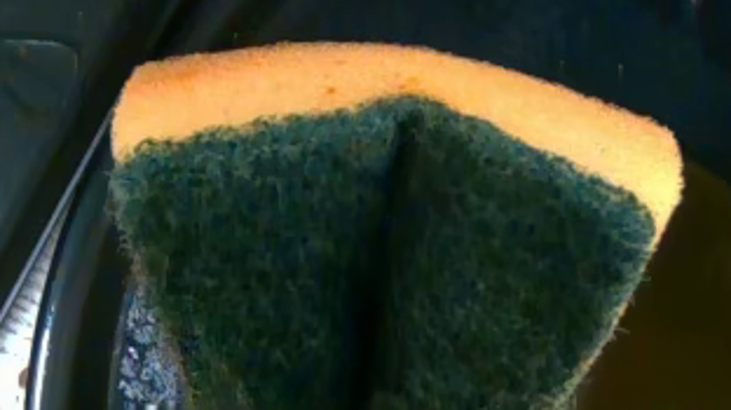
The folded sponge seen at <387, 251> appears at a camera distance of 3 inches.
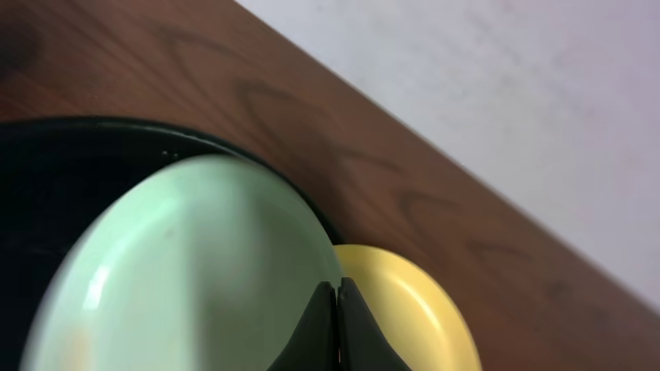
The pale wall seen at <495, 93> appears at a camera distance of 14 inches.
